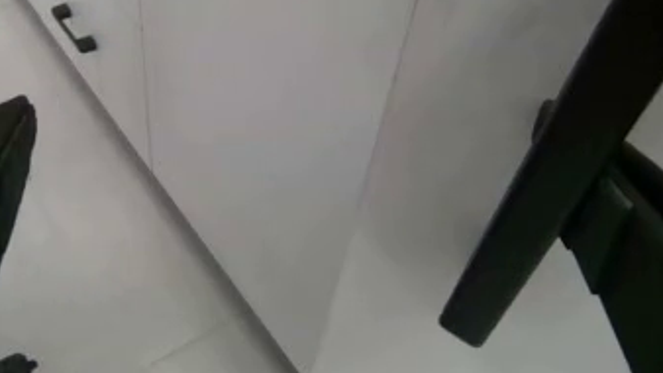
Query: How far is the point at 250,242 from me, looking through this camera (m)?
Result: Roughly 0.636 metres.
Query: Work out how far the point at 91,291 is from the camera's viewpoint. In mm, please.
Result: Close to 782 millimetres.
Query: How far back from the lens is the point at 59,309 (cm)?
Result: Looks like 76.4 centimetres.
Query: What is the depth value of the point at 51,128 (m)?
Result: 0.943 metres.
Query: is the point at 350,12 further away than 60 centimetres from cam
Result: No
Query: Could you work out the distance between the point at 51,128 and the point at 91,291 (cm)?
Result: Close to 30.3 centimetres.
